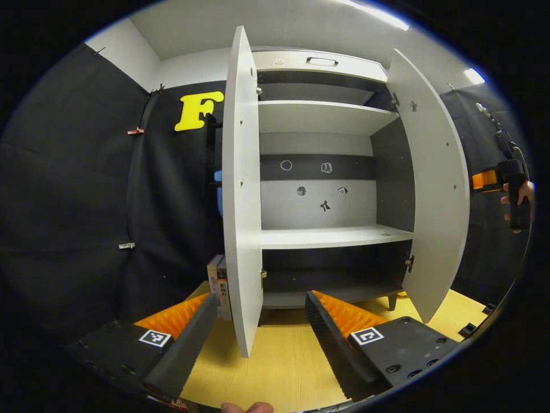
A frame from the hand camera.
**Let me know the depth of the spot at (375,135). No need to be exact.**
Depth: 65 centimeters.

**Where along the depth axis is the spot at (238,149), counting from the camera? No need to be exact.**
I'd estimate 22 centimeters.

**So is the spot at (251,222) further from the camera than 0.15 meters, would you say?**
yes

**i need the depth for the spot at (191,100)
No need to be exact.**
87 centimeters.

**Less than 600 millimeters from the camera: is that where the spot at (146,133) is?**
no

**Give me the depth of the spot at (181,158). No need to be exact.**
It's roughly 86 centimeters from the lens.

